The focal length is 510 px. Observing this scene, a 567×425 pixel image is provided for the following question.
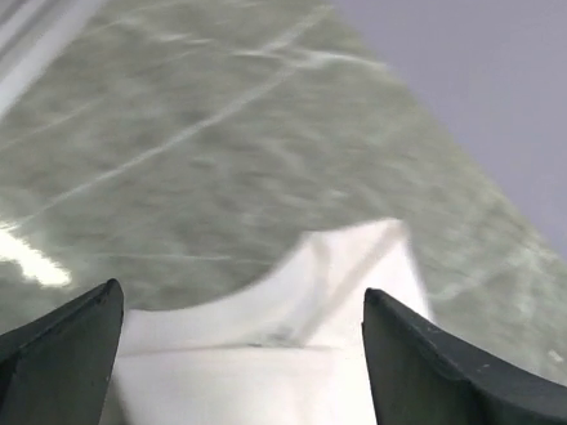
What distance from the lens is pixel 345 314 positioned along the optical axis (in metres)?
0.38

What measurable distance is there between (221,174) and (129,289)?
9.6cm

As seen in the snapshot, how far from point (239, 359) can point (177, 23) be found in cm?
22.5

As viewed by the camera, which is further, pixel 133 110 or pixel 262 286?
pixel 262 286

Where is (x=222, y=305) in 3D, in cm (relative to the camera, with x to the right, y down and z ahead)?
(-4.0, 6.1, 32.7)

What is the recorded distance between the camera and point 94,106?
0.984 ft

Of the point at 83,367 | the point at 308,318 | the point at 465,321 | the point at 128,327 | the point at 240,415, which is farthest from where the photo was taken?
the point at 465,321

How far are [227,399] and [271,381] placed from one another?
0.110 feet

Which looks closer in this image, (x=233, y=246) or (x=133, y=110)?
(x=133, y=110)

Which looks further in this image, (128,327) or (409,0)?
(409,0)

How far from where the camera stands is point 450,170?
0.45 metres

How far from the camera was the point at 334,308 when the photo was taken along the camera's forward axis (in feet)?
1.22

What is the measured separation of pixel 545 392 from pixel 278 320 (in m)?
0.28

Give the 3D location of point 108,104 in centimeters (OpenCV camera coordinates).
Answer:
(-10.6, -6.5, 30.4)

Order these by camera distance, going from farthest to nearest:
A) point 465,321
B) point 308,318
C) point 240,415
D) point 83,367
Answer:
point 465,321 → point 308,318 → point 240,415 → point 83,367

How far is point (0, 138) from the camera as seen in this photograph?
0.27 metres

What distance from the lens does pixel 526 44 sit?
1.175ft

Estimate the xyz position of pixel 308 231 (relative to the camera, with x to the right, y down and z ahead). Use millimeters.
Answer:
(18, 14, 368)

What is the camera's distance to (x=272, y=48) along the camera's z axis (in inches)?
14.53

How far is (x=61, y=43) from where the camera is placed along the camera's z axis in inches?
11.62

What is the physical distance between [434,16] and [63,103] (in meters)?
0.26

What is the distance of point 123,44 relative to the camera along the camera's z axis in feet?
1.03

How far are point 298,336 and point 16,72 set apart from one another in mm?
244
